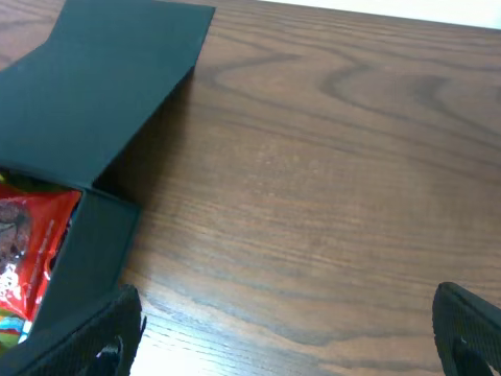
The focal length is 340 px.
Input: Horizontal alignment with the red snack packet at column 7, row 220 requires moving which way, left or right?
Output: Left
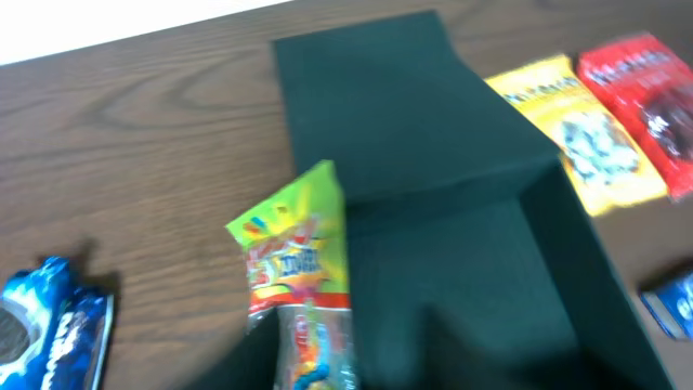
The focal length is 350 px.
Input: Horizontal alignment with the yellow snack packet at column 617, row 180 requires moving which way, left or right?
Output: Right
